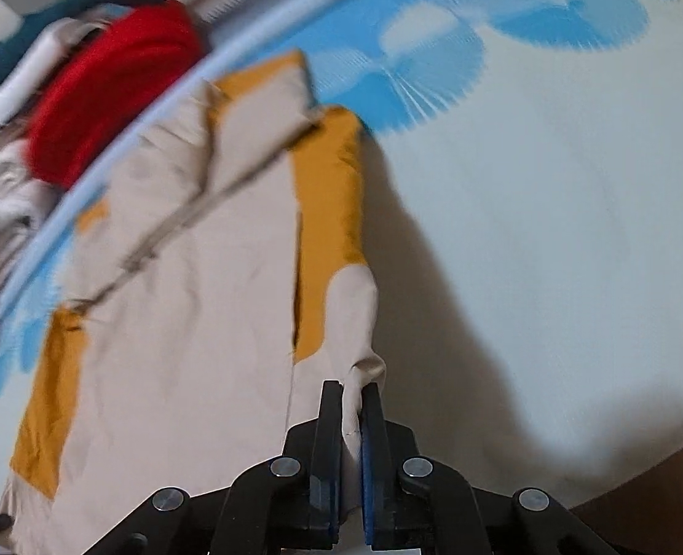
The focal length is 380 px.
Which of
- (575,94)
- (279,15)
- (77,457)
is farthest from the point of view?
(279,15)

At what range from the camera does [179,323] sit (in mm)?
391

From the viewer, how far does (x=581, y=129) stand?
11.31 inches

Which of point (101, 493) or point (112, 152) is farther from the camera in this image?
point (112, 152)

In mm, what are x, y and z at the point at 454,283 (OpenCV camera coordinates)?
(87, 4, 285)

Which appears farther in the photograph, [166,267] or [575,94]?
[166,267]

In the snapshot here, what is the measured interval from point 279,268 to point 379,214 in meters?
0.105

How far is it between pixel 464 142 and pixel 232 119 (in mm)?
332

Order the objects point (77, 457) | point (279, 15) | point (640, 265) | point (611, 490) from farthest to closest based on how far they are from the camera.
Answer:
point (279, 15) > point (77, 457) > point (640, 265) > point (611, 490)

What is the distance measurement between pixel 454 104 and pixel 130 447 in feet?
1.723

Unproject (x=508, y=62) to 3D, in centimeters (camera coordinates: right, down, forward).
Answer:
(19.2, -25.2, 36.0)

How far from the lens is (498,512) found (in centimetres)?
6.3

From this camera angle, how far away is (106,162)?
792 millimetres

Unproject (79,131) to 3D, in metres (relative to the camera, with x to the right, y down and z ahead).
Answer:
(-0.682, -0.387, 0.765)

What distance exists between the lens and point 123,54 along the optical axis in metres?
0.665

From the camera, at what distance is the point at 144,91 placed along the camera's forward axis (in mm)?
773

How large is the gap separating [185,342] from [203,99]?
1.341 feet

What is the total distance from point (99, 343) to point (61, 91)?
671 mm

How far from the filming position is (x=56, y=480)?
379mm

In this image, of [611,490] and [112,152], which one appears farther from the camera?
[112,152]

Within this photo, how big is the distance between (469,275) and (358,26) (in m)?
0.500

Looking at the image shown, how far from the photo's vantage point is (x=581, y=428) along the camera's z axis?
0.651 feet

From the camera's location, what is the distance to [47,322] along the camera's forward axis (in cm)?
64.3
